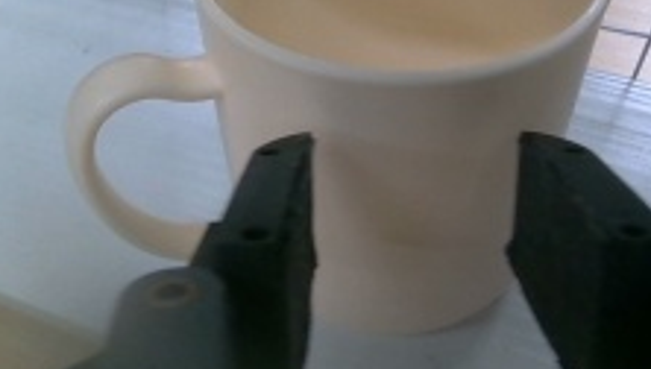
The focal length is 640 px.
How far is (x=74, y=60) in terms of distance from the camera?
9.76 inches

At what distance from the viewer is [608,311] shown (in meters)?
0.073

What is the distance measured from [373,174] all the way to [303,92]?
1.8 centimetres

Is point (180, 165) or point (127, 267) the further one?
point (180, 165)

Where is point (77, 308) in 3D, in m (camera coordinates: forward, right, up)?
(0.179, -0.067, -0.034)

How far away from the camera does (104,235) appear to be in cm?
19.4

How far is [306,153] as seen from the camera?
3.56 inches

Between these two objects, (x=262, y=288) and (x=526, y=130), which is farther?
(x=526, y=130)

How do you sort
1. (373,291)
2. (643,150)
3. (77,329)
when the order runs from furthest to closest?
(643,150) → (77,329) → (373,291)

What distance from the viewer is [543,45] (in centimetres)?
8.4

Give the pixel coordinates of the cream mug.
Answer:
(400, 74)

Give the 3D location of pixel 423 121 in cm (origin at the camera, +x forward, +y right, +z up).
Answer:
(8.7, 1.4, 0.9)

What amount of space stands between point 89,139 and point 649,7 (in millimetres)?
253

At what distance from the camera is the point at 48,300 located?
0.594ft

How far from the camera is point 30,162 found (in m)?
0.214

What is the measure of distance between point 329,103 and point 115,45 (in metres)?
0.190

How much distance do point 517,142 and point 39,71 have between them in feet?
0.675

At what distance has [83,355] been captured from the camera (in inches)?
7.40
